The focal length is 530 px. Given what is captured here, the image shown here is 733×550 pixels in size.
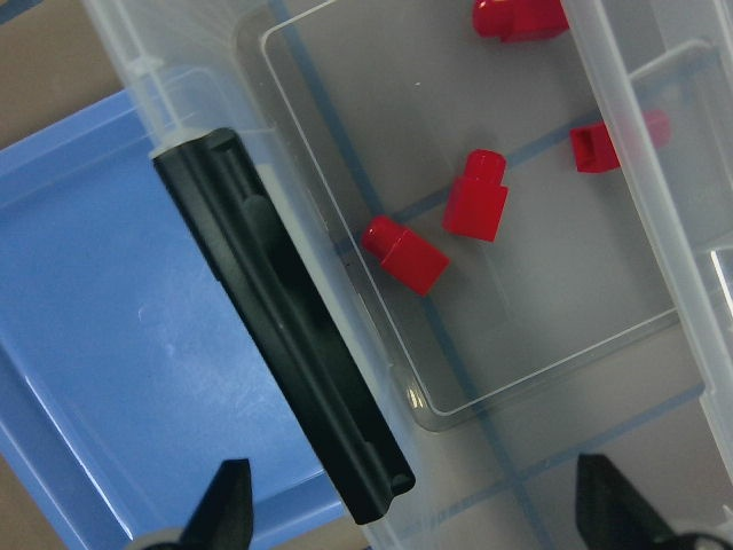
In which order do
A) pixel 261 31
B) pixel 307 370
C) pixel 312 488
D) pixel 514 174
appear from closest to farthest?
pixel 307 370 < pixel 261 31 < pixel 514 174 < pixel 312 488

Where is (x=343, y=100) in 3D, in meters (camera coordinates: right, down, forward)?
(-0.020, -0.119, 0.363)

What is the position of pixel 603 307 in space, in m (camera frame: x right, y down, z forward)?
(0.177, 0.026, 0.405)

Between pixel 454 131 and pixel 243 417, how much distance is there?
10.50 inches

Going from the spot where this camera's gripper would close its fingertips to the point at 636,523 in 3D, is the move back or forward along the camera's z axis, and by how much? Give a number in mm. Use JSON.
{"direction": "back", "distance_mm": 49}

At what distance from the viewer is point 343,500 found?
0.240m

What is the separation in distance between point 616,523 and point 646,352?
33.3cm

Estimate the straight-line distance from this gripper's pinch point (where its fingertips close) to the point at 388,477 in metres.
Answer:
0.091

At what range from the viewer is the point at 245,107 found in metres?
0.335

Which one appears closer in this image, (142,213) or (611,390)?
(142,213)

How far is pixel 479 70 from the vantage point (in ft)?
1.193

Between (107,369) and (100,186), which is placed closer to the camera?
(100,186)

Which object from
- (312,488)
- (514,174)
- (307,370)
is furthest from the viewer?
(312,488)

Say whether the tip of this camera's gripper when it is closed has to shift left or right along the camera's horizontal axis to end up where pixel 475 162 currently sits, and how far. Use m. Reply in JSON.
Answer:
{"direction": "right", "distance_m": 0.056}

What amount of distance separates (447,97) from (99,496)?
402 millimetres

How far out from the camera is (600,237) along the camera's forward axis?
393 mm

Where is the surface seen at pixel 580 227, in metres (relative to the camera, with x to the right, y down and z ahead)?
(0.154, -0.034, 0.391)

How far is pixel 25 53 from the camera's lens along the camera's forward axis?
13.83 inches

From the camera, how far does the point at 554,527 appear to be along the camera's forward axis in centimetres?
44.7

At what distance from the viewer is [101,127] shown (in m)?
0.351

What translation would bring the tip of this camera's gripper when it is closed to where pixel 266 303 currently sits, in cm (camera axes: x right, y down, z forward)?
(-5.5, -4.6, 5.9)

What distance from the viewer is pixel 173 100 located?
21.5 centimetres

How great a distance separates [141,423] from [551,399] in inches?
12.62

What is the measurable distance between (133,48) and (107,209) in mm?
197

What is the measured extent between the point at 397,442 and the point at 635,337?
0.256 metres

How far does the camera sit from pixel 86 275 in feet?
1.254
